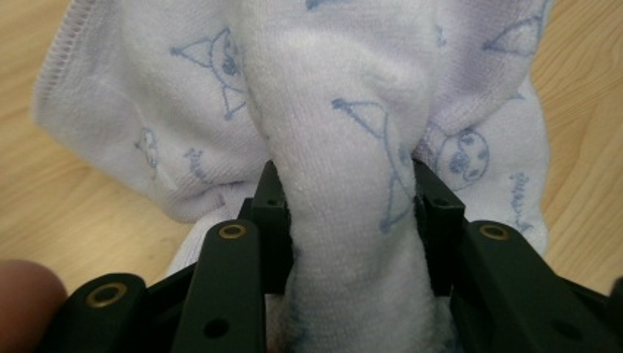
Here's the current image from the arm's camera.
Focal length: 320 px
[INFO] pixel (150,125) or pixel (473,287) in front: Pixel (473,287).
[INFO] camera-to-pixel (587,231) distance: 22.0 cm.
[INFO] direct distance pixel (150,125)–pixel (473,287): 10.9 cm.
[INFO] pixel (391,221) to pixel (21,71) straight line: 23.0 cm.
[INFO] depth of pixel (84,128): 11.5 cm.
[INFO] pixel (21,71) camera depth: 18.6 cm.
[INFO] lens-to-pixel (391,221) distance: 7.5 cm.
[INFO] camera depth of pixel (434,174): 9.2 cm.
